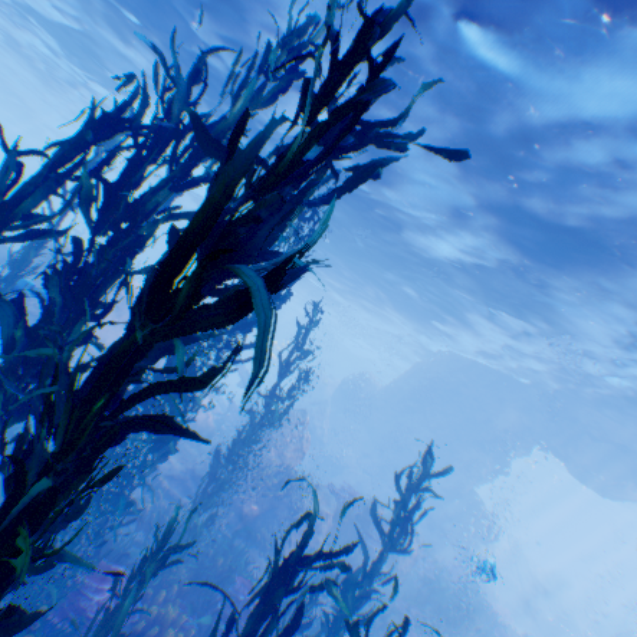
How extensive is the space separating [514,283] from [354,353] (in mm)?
62971

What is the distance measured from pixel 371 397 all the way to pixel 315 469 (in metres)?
7.14

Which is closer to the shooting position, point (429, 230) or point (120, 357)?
point (120, 357)

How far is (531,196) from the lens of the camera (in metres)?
11.3

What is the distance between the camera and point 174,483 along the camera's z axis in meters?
14.4

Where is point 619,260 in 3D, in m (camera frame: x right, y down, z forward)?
(7.76, -1.52, 11.78)

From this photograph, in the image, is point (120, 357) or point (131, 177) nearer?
point (120, 357)

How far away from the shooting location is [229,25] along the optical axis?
11891 millimetres

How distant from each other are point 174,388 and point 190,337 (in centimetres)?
97

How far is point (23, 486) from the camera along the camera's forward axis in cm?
218

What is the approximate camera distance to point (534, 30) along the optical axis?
7217 mm

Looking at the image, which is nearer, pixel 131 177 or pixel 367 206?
pixel 131 177

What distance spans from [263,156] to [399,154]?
8137mm

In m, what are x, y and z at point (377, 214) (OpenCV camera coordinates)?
(2.36, -4.19, 18.11)

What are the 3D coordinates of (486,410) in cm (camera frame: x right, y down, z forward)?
(1086, 582, 3023)

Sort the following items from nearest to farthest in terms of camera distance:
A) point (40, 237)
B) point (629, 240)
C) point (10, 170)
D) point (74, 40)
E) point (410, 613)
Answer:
point (10, 170), point (40, 237), point (629, 240), point (410, 613), point (74, 40)

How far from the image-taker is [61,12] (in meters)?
17.6

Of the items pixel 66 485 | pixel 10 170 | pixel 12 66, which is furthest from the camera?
pixel 12 66

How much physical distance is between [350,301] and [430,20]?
3048 cm

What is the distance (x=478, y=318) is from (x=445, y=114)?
46.9ft

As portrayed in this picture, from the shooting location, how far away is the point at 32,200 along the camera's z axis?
13.1 feet

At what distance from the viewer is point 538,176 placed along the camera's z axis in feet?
34.4

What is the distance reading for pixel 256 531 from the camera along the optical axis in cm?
1497
